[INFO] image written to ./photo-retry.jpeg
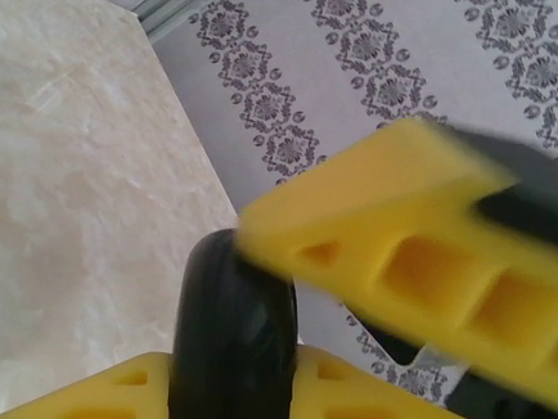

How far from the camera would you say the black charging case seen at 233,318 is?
3.0 in

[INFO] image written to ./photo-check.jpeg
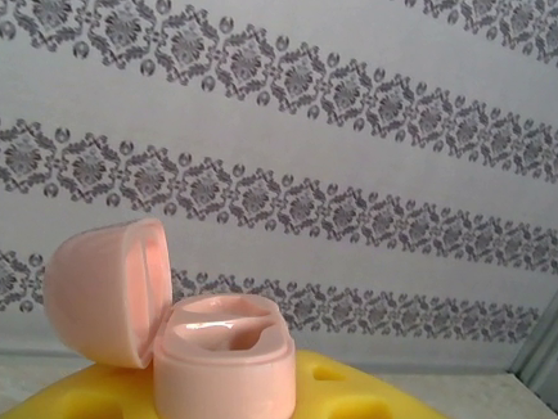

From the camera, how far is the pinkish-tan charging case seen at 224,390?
2.5 in

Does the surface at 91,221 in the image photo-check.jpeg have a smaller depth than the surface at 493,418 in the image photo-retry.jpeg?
no

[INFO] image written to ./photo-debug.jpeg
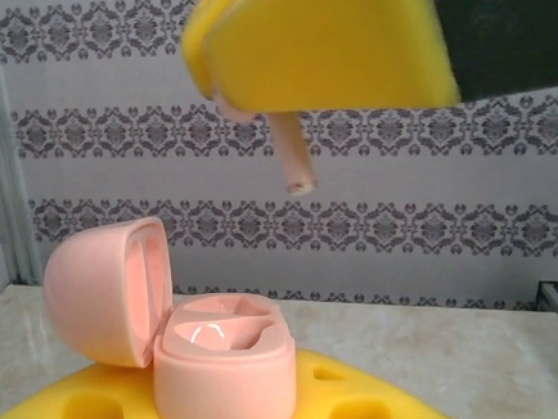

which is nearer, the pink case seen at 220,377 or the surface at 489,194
the pink case seen at 220,377

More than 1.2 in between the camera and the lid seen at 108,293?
yes

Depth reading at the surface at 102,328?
2.7 in

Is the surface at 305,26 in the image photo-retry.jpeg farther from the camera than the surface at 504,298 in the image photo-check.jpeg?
no

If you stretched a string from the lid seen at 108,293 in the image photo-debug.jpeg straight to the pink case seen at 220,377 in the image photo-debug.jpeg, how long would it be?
0.7 in

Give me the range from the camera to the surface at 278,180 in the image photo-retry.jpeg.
24.2 in

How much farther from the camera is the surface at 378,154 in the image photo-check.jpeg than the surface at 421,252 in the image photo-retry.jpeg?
20.2 in

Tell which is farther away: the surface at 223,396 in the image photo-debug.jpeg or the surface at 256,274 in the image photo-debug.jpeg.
the surface at 256,274 in the image photo-debug.jpeg

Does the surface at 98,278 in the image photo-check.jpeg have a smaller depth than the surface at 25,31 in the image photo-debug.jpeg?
yes

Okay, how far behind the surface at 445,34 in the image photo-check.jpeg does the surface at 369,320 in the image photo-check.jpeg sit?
6.1 in

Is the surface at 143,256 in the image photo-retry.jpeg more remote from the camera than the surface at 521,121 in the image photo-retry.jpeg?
no

